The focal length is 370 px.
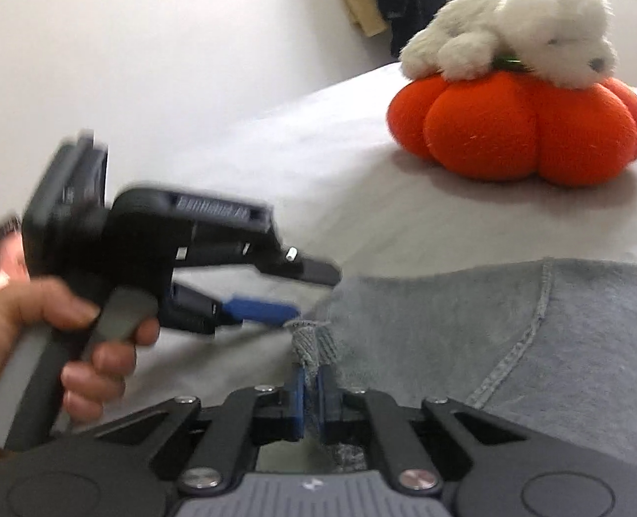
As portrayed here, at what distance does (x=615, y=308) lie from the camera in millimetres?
176

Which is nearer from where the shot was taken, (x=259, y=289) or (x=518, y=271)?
(x=518, y=271)

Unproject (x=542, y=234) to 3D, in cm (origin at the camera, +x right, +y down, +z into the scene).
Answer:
(18.7, -2.3, 26.8)

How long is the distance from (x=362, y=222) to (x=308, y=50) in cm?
175.8

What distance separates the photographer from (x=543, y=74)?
0.883ft

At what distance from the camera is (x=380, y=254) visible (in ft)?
0.954

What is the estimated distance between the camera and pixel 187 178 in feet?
1.943

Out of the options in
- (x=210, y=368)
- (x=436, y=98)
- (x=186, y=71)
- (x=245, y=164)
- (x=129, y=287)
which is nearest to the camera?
(x=129, y=287)

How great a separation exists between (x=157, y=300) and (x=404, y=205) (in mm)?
248

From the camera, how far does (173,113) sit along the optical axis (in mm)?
1405

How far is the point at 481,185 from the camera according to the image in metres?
0.359

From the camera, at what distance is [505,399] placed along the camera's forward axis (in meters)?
0.142

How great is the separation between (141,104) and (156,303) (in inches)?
56.69

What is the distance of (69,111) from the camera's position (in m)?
1.087

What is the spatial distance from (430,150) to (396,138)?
2.07 inches

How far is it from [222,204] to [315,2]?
2026 millimetres

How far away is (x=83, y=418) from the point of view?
0.152 meters

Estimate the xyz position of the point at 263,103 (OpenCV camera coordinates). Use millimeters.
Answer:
(-261, -759, 1665)

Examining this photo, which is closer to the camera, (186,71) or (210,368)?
(210,368)

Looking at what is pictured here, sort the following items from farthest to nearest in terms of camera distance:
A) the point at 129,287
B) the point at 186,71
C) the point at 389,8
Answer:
the point at 389,8
the point at 186,71
the point at 129,287

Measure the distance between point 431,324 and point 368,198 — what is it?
0.668 feet

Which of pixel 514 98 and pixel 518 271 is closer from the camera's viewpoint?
pixel 518 271

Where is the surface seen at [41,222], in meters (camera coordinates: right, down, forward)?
(-0.142, -0.022, 0.149)
